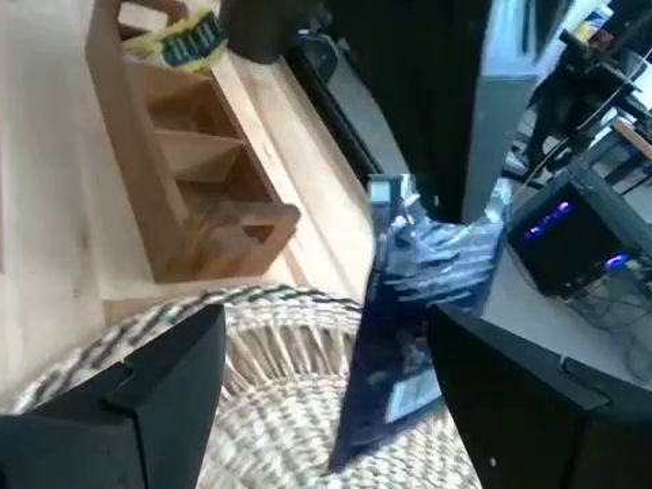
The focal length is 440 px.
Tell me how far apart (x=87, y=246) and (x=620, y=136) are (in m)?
3.19

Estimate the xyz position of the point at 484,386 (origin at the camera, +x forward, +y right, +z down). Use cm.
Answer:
(8.4, 2.9, 2.6)

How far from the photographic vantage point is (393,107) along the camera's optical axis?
0.10 meters

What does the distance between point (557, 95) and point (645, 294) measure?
156.7cm

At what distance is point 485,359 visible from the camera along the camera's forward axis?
0.08m

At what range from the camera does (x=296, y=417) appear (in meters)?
0.24

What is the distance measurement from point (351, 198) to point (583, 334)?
247.9cm

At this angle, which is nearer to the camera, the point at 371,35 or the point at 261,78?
the point at 371,35

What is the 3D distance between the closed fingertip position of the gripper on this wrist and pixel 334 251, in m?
0.26

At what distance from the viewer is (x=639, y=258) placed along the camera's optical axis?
7.995 feet

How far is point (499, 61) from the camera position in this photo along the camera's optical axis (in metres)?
0.09

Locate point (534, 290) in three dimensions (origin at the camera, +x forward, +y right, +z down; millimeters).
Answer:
(2504, 1141, 250)

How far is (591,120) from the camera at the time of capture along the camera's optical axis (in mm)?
3044

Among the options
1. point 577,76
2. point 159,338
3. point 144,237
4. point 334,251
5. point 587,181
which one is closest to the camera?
point 159,338

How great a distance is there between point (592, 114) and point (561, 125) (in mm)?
376

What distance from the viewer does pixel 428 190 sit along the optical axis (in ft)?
0.34

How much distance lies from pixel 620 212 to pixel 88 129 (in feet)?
8.87

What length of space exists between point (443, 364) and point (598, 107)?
11.258 ft

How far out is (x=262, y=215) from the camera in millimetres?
251

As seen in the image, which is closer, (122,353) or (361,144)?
(122,353)

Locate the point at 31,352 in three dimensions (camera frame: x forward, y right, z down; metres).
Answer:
(0.193, -0.137, 0.050)

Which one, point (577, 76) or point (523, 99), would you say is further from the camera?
point (577, 76)

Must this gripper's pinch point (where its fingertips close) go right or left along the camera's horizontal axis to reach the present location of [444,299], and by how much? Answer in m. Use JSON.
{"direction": "right", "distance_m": 0.027}

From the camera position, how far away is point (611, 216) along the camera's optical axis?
2407mm

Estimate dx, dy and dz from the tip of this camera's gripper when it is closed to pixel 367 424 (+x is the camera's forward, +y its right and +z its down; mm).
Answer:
(6, 8, 28)

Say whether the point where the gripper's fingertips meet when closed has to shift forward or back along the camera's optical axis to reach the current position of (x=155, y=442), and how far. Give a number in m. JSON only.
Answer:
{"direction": "back", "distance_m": 0.048}

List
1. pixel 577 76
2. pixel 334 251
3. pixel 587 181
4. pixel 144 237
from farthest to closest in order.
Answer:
1. pixel 577 76
2. pixel 587 181
3. pixel 334 251
4. pixel 144 237
